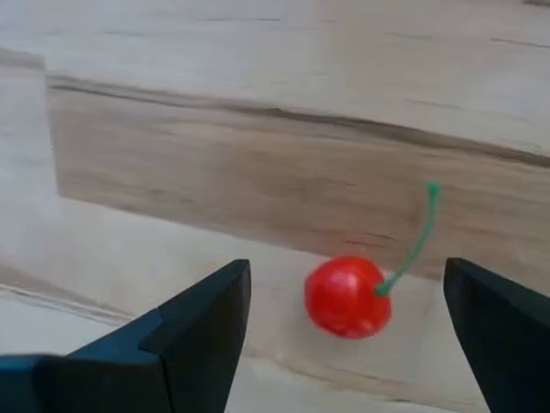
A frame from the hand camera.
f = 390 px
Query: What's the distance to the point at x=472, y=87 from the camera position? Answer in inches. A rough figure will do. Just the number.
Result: 4
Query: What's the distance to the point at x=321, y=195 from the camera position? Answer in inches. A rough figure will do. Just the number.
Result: 4
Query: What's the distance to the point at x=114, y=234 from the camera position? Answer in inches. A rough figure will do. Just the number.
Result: 6
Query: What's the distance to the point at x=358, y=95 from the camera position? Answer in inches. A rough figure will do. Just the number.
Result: 4
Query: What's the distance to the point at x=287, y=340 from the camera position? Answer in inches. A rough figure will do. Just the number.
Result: 5
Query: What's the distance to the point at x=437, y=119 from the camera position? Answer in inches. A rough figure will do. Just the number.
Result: 4
